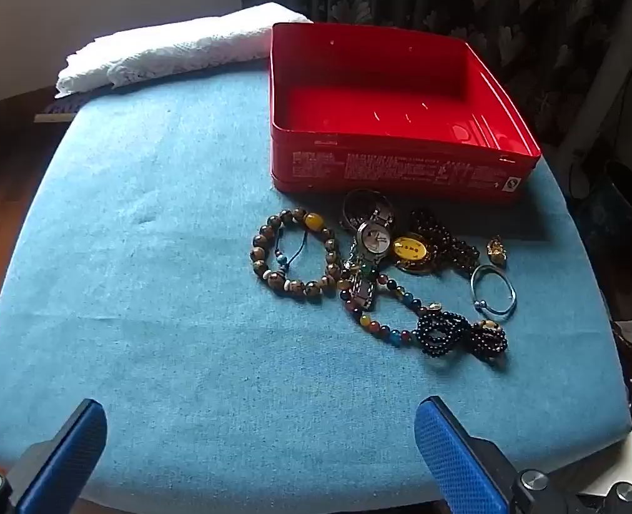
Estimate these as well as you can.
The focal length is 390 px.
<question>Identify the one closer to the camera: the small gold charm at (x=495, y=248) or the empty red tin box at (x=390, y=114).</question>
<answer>The small gold charm</answer>
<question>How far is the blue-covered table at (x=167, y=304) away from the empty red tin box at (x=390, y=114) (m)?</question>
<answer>0.314 metres</answer>
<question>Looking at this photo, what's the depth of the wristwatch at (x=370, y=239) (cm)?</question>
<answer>29.7 centimetres</answer>
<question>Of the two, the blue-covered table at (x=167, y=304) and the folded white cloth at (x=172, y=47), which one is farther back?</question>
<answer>The folded white cloth</answer>
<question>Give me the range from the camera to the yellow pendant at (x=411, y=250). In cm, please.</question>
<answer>30.1 centimetres</answer>
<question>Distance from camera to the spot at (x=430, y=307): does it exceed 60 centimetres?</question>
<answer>No</answer>
